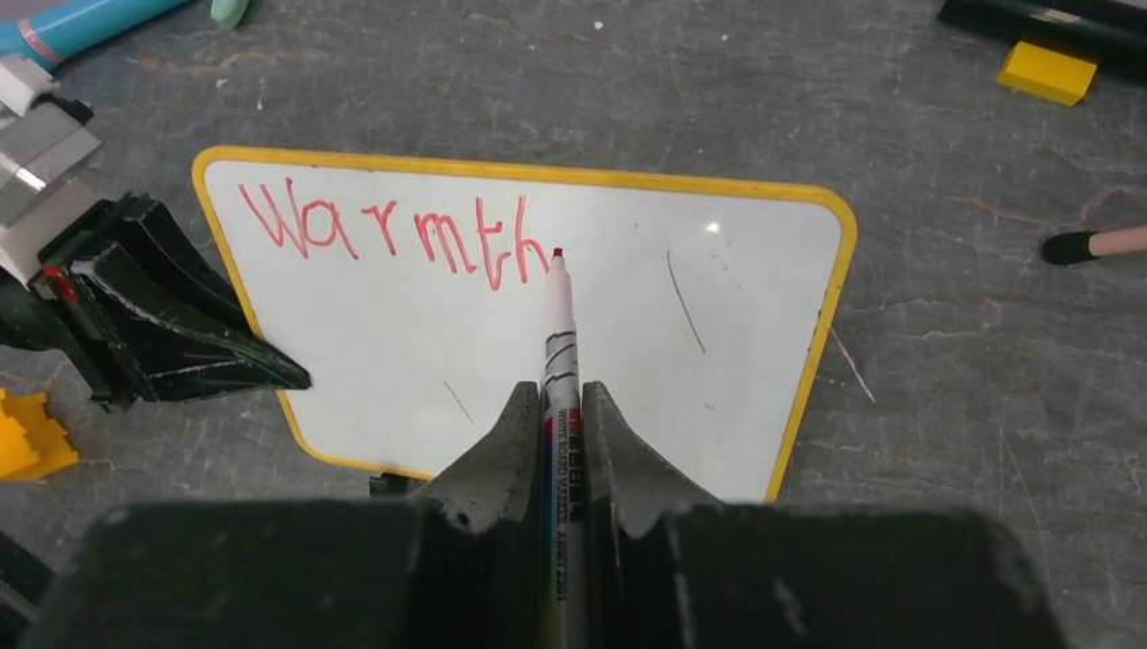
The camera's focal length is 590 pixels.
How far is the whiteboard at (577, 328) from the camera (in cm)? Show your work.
Physical span: about 29.7 cm
Edges: (243, 304), (822, 346)
Span in pixels = sqrt((822 - 243)^2 + (346 - 304)^2) = 581 px
Distance = focal length * physical span / span in pixels = 590 * 29.7 / 581 = 30.2 cm
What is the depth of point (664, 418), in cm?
30.4
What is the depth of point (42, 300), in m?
0.269
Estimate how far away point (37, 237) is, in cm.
26.4
